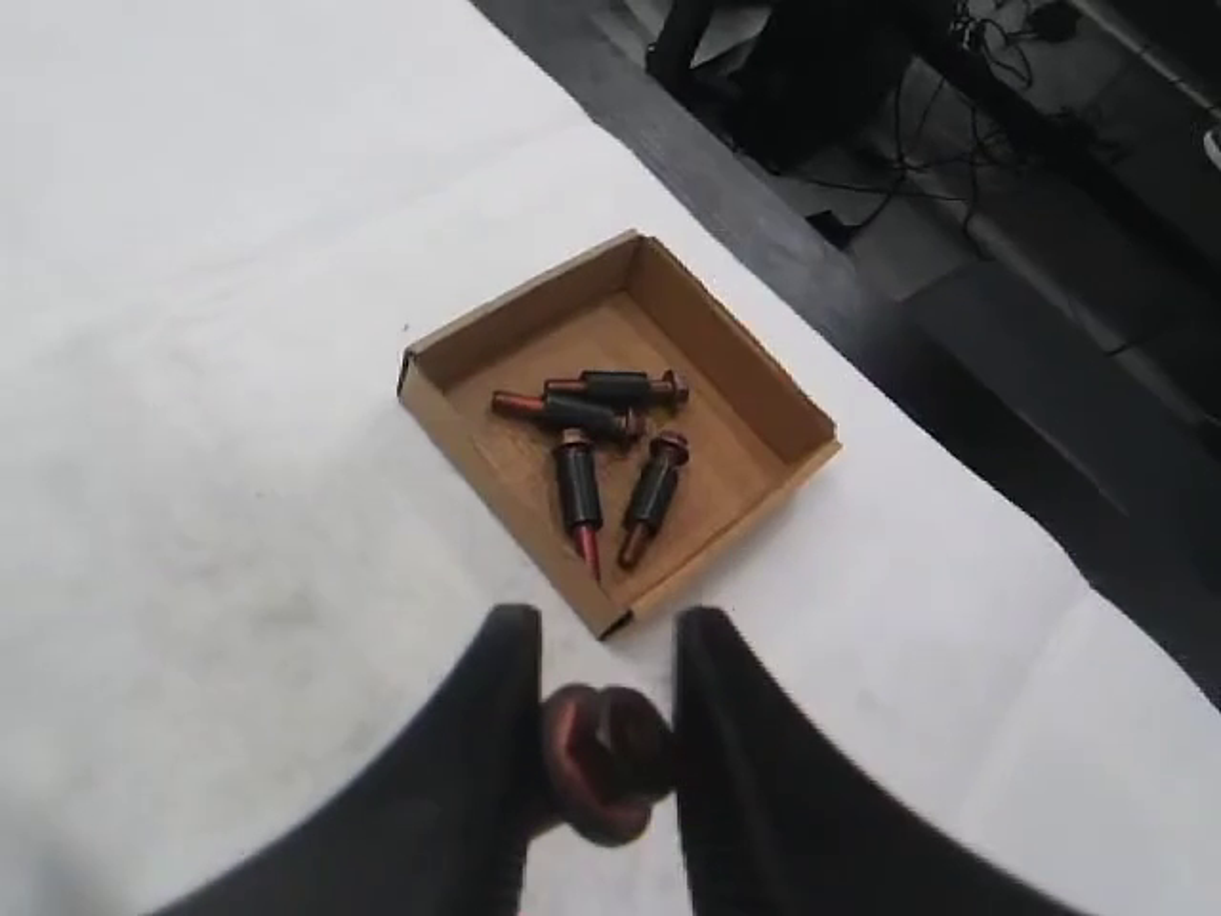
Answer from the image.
The copper bolt at x=601, y=764 is roughly fifteen millimetres across.
The range from the camera to the copper bolt at x=601, y=764 is one hundred three millimetres.
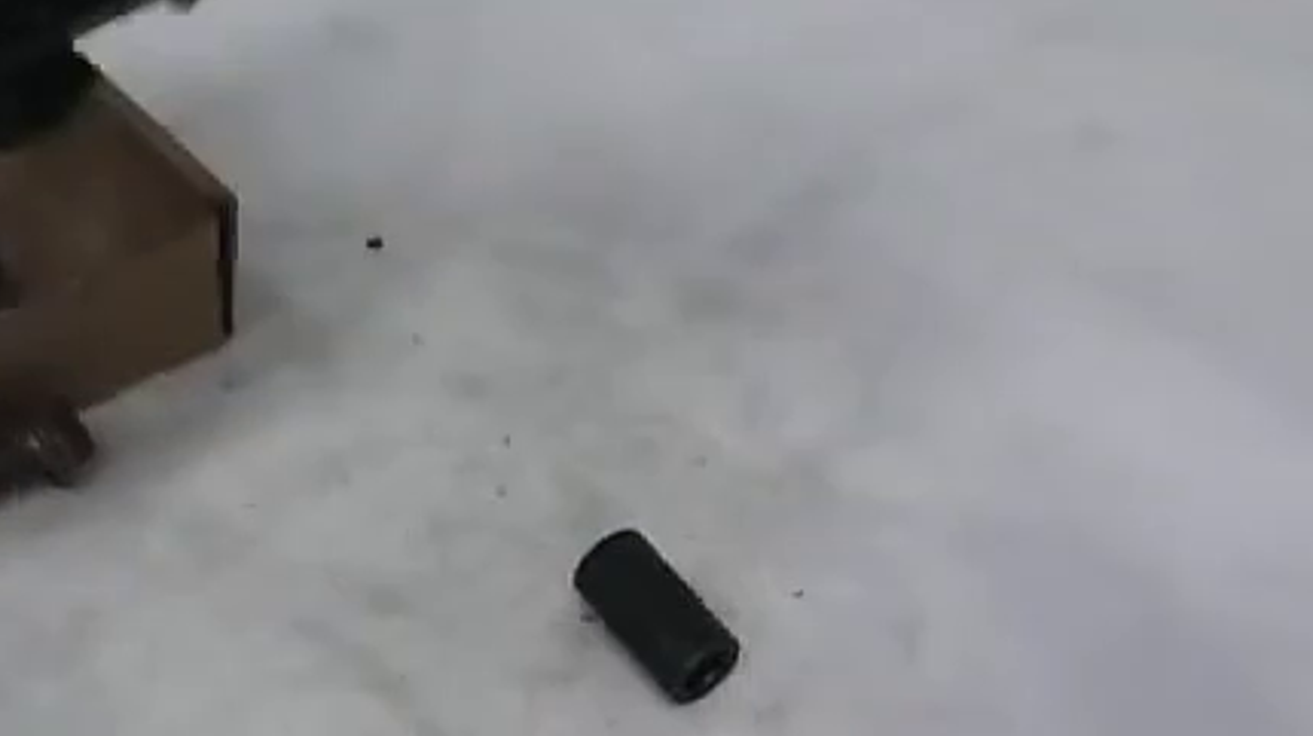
The sleeve at x=658, y=615 is roughly nineteen millimetres across.
The range from the camera to the sleeve at x=658, y=615 is three hundred millimetres.
